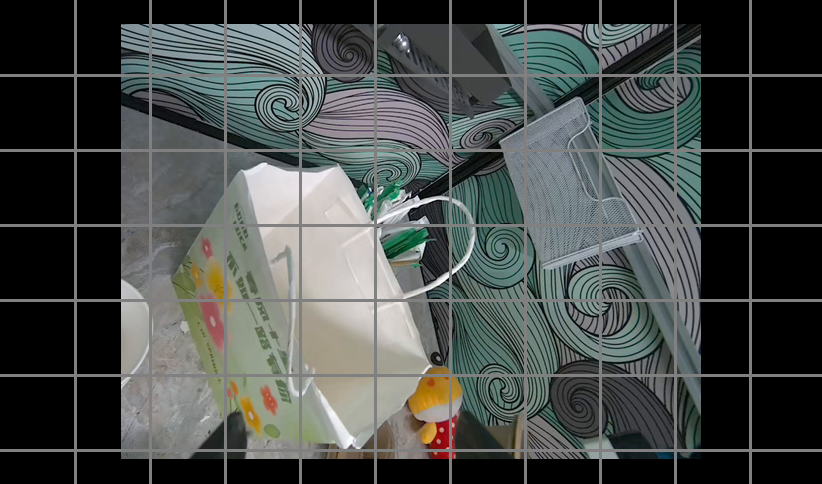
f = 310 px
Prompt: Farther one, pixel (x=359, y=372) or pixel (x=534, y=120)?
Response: Comparing how far pixel (x=359, y=372) and pixel (x=534, y=120) are from the camera, the farther is pixel (x=534, y=120).

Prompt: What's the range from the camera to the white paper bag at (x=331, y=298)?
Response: The camera depth at the white paper bag at (x=331, y=298) is 324 millimetres.

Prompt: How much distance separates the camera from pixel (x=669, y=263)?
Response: The picture puts pixel (x=669, y=263) at a depth of 623 millimetres.

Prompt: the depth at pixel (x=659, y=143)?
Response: In this image, the depth of pixel (x=659, y=143) is roughly 656 millimetres.

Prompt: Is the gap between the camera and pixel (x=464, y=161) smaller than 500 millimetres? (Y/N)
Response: N

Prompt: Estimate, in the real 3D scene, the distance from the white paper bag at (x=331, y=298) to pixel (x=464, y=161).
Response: The 3D distance between the white paper bag at (x=331, y=298) and pixel (x=464, y=161) comes to 635 millimetres.

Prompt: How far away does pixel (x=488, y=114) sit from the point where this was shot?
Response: Measured from the camera, pixel (x=488, y=114) is 728 millimetres away.

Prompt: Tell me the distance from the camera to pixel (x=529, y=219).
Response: The distance from the camera to pixel (x=529, y=219) is 679 millimetres.

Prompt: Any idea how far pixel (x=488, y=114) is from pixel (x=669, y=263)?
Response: A string stretched from pixel (x=488, y=114) to pixel (x=669, y=263) would measure 410 millimetres.

